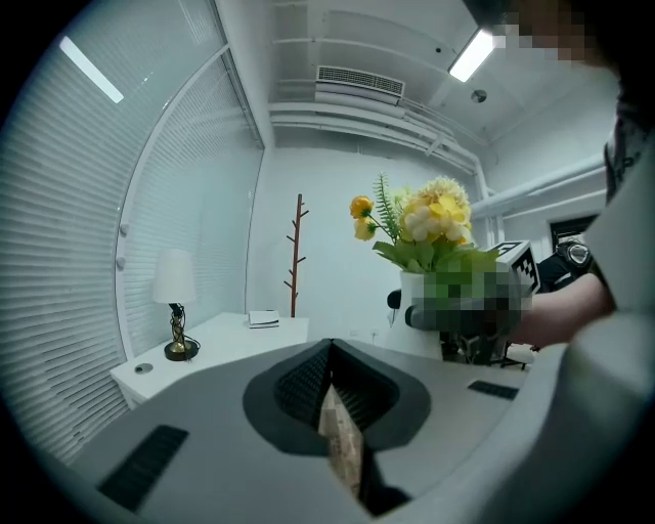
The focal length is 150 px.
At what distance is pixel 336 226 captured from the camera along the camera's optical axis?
3.823 ft

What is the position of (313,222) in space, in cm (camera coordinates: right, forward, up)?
(-10.4, 114.3, 29.2)

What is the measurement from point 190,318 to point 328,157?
1.423m

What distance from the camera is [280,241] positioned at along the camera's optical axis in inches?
43.87

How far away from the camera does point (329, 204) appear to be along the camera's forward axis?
3.790ft

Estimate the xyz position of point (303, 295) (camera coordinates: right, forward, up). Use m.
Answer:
(-0.181, 1.144, -0.259)

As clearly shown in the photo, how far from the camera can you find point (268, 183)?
1.100 metres

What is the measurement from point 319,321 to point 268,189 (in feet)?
3.646

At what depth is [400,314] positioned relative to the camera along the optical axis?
171 millimetres

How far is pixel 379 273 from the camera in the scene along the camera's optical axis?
1214 millimetres

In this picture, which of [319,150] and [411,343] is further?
[319,150]

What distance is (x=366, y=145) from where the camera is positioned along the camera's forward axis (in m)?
1.197

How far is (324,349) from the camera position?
0.094m

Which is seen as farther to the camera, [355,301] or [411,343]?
[355,301]

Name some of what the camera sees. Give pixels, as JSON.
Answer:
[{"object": "coat stand", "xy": [296, 248]}]

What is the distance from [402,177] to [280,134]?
46.03 inches

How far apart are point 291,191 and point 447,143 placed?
5.022ft
